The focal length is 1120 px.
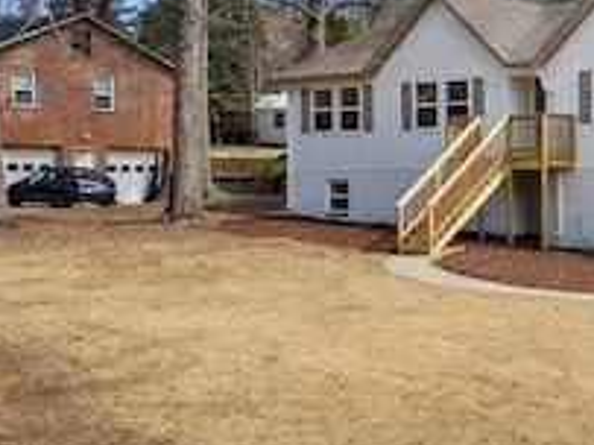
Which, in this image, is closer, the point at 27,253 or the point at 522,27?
the point at 27,253

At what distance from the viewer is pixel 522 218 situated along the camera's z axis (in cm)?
2535

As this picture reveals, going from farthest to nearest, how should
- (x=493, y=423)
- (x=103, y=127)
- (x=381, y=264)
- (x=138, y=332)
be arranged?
(x=103, y=127) → (x=381, y=264) → (x=138, y=332) → (x=493, y=423)

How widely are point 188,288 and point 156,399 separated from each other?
275 inches

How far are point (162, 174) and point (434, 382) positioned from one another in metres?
33.8

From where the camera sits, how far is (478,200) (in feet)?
76.8

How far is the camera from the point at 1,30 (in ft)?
135

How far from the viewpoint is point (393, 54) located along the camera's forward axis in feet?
91.4

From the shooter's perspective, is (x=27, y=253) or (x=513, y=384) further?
(x=27, y=253)

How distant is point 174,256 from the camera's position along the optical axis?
67.2 ft

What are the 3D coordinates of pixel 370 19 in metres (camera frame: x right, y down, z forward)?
(3.33, -9.20, 51.12)

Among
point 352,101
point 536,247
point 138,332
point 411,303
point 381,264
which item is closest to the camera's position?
point 138,332

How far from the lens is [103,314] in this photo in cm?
1399

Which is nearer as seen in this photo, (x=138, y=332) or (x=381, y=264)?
(x=138, y=332)

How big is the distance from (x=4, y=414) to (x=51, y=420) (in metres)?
0.38

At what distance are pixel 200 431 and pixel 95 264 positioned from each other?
11.1m

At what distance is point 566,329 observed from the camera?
1348 centimetres

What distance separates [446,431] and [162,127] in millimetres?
35597

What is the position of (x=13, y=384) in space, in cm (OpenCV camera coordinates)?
(-229, 135, 1011)

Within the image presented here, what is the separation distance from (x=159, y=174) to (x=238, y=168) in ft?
14.5

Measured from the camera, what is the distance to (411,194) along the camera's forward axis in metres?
22.6

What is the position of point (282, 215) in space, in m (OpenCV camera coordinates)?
(-0.30, -0.19, 29.79)

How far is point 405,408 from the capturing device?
30.8 feet
